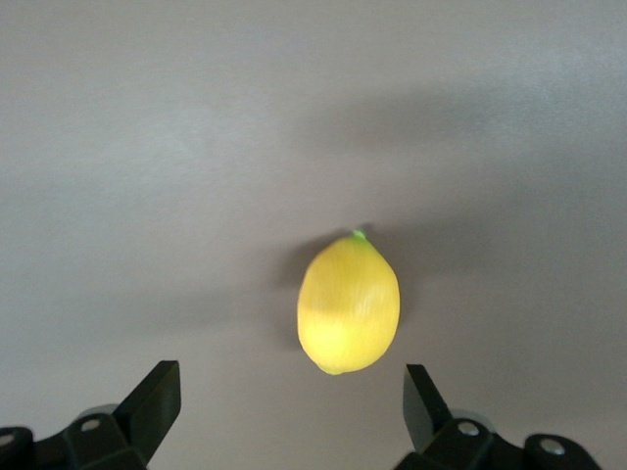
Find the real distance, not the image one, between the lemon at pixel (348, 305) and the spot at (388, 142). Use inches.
About 4.4 in.
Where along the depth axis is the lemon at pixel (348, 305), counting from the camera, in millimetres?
About 214 mm.
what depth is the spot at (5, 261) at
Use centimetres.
About 27.6 cm.
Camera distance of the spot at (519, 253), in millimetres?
About 269 mm.
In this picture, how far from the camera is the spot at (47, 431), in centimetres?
About 31.4 cm.
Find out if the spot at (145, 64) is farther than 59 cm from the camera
No.
